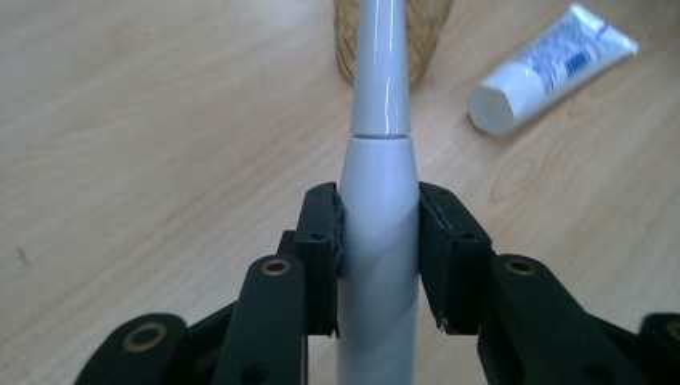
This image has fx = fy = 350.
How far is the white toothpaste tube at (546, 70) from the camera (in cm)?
24.6
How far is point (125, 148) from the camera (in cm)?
23.8
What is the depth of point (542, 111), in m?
0.256
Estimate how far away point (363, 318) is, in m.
0.096
